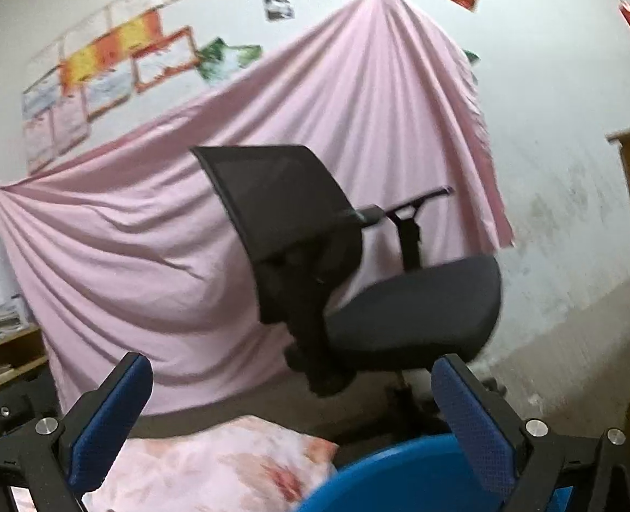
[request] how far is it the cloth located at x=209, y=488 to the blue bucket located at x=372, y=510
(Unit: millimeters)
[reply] around 185 mm
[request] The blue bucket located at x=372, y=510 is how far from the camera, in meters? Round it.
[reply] around 0.29 m
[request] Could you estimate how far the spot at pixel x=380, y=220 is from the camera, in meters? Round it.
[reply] around 0.44 m
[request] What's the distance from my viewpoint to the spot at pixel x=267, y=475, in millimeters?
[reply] around 284 mm
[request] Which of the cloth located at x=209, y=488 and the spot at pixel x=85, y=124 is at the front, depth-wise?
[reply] the cloth located at x=209, y=488
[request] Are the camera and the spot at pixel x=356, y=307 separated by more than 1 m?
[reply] no
